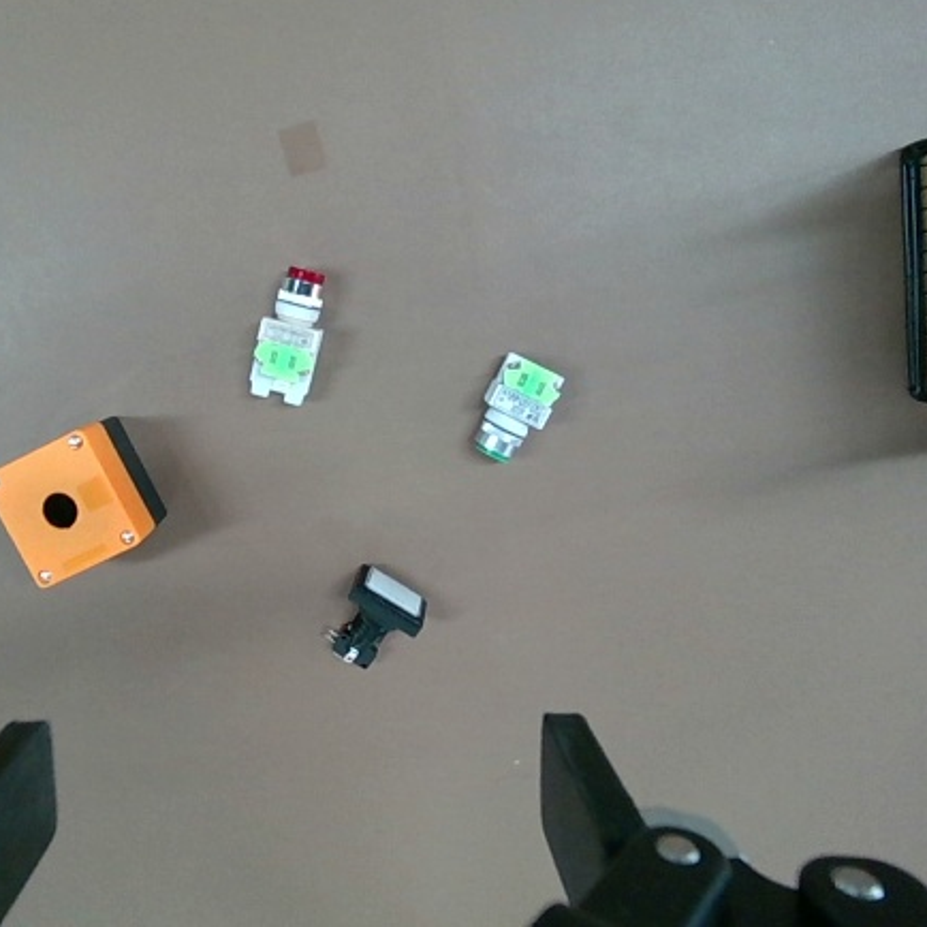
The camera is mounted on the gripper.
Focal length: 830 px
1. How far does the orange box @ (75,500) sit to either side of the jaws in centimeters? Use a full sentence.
The side offset from the fingertips to the orange box works out to 15.5cm to the left.
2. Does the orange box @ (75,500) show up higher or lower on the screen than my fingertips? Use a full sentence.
In the photo, the orange box @ (75,500) appears higher than the fingertips.
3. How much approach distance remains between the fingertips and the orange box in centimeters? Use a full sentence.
The fingertips would come level with the orange box after a forward move of 32.4cm.
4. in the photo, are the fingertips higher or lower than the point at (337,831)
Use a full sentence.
The fingertips are higher in the photo.
